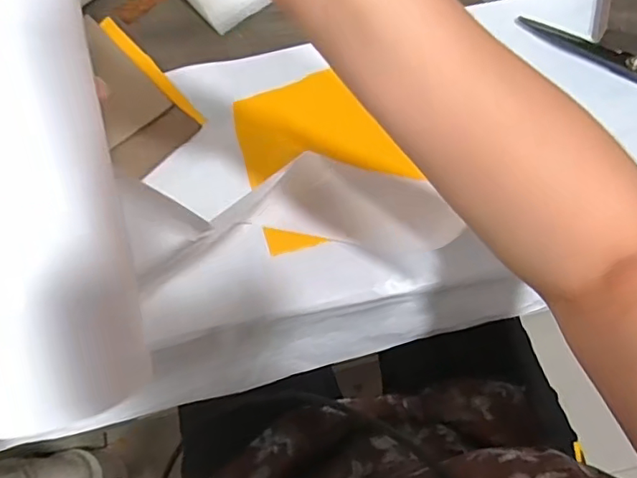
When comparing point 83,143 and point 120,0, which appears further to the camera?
point 120,0

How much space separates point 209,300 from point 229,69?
0.23 meters

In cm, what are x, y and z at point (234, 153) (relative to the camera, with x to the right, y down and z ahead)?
(-7.4, -7.6, 51.2)

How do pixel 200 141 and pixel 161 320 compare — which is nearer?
pixel 161 320

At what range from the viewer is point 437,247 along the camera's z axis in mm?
455

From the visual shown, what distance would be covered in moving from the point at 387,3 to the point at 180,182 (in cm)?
30.5

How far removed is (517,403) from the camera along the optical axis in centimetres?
50.0

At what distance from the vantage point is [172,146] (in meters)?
0.52

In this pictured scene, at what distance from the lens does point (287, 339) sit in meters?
0.49

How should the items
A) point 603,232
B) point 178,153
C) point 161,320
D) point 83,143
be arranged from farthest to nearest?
point 178,153 > point 161,320 > point 603,232 > point 83,143

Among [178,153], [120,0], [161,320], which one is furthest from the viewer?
[120,0]

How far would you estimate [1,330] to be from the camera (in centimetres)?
19.3

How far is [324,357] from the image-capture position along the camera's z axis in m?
0.51

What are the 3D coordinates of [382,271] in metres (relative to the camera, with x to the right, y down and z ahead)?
(0.055, 0.028, 0.460)

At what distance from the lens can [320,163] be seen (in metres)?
0.48

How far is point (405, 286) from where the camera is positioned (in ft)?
1.50

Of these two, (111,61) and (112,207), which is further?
(111,61)

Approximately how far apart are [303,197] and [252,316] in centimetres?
11.0

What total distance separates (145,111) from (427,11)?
36.6cm

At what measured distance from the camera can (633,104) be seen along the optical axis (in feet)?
1.64

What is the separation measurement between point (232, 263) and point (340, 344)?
124 mm

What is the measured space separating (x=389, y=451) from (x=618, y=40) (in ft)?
1.45

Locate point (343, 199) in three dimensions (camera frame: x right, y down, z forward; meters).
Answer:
(0.023, -0.033, 0.476)
